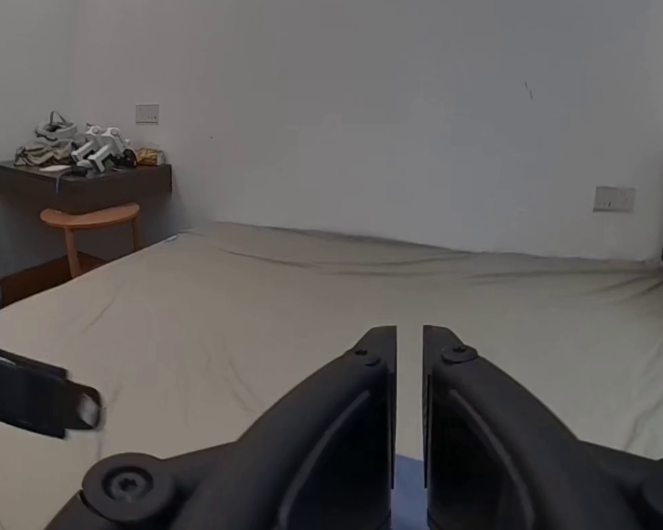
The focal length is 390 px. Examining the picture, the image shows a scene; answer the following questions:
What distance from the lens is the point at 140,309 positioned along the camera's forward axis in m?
0.982

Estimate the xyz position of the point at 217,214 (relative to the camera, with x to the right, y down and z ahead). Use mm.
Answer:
(-544, -216, 1783)

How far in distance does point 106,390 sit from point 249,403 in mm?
285

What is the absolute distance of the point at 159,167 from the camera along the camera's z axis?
1725 mm

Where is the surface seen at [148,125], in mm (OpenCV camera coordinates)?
(-969, -652, 1778)

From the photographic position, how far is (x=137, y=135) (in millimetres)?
1822

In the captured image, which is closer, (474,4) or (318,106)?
(474,4)

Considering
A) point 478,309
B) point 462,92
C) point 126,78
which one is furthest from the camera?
point 126,78

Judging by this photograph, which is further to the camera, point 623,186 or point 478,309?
point 623,186

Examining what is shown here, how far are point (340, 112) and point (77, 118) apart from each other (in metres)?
1.752

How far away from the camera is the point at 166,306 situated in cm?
101.1

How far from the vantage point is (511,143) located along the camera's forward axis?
125.8 centimetres

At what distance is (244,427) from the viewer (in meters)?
0.634

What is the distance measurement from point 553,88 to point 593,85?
0.543ft

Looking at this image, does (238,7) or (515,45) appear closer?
(515,45)

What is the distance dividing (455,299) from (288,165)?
89.7 centimetres

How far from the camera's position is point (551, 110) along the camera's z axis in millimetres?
1164

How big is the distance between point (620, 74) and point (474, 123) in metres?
0.624

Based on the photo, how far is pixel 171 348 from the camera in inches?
32.86

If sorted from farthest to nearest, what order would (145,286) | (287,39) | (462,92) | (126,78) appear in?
(126,78)
(287,39)
(462,92)
(145,286)

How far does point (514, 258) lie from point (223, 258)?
1057 millimetres

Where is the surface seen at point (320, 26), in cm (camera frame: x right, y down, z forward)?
(-7.5, -93.7, 133.5)

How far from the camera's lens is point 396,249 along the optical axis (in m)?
1.435
